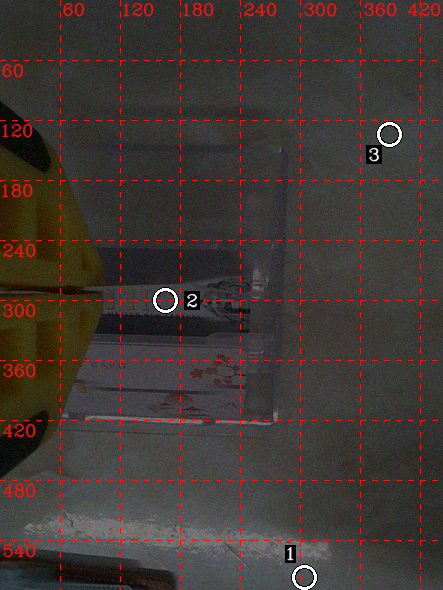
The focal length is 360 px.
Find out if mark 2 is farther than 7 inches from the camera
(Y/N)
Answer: N.
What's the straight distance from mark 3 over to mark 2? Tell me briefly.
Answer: They're about 5.8 inches apart.
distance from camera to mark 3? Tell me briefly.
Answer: 7.4 inches or so.
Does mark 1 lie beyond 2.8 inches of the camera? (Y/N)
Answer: Y.
